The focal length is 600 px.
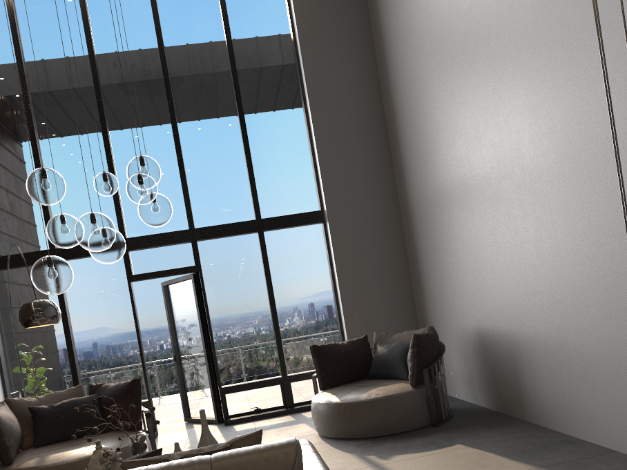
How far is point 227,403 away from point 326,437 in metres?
2.23

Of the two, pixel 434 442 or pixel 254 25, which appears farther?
pixel 254 25

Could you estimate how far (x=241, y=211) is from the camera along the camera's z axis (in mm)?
7948

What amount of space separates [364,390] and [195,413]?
3.25 metres

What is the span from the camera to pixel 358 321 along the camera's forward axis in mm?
7685

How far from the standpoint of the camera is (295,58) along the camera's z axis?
8.27m

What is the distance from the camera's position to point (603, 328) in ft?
13.0

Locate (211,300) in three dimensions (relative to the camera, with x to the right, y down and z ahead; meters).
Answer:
(-1.31, 0.84, 7.73)

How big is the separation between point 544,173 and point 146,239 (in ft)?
16.1

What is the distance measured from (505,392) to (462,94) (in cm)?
275

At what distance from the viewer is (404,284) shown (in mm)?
7838

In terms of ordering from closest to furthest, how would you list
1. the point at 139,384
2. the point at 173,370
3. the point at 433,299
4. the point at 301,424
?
the point at 139,384 → the point at 301,424 → the point at 433,299 → the point at 173,370

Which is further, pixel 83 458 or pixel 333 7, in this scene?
pixel 333 7

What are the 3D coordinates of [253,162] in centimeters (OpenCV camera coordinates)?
(-78, -92, 806)

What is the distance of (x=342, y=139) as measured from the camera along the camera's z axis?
26.2 feet

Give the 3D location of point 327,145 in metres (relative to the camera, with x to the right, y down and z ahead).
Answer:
(0.18, -1.11, 7.95)

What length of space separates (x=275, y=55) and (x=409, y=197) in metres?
2.61

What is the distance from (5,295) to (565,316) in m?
6.39

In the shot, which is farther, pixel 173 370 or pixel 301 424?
pixel 173 370

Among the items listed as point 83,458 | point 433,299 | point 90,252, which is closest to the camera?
point 90,252

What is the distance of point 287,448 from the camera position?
6.84 feet

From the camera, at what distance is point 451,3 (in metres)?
5.77

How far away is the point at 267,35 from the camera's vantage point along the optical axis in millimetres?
8324
